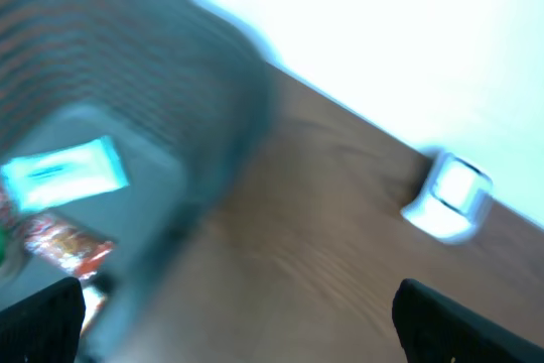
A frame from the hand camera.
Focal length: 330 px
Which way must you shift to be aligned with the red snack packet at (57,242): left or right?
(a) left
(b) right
a
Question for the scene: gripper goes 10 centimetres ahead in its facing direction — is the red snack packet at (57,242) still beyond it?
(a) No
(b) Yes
b
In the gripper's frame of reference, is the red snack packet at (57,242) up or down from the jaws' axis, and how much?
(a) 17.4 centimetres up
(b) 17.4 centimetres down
b
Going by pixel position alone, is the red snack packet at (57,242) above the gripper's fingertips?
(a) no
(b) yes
b
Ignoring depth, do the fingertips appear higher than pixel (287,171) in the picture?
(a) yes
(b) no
b
